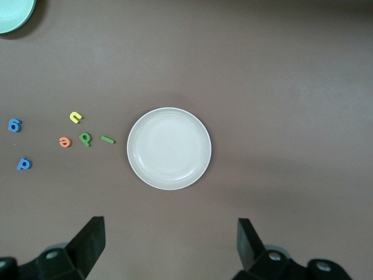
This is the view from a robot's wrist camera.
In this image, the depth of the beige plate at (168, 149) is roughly 55 cm.
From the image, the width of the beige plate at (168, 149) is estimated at 20 cm.
